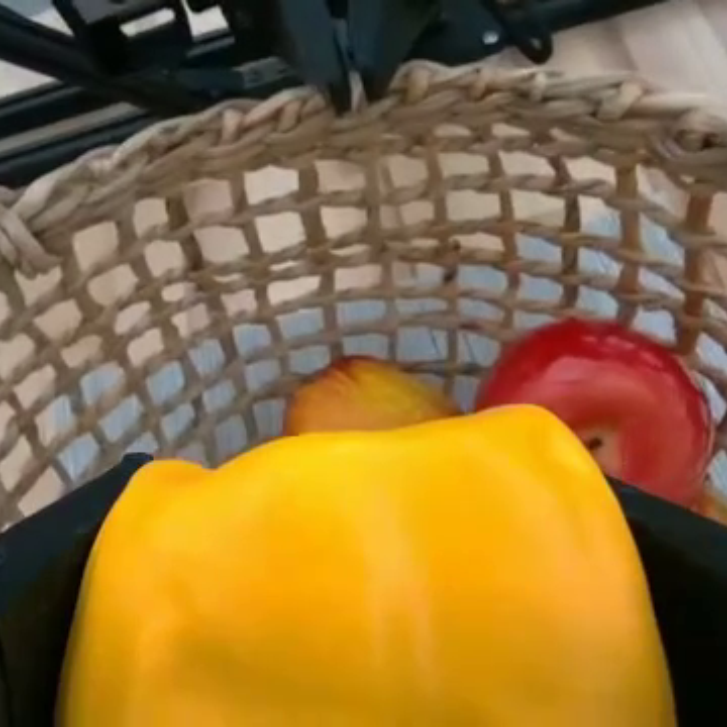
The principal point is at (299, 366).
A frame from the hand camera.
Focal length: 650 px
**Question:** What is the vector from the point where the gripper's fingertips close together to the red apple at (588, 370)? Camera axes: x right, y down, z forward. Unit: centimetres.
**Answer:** (8.6, -1.9, 10.5)

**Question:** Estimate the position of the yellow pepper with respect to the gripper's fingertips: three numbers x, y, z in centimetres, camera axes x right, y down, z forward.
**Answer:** (-0.3, 0.3, -4.1)

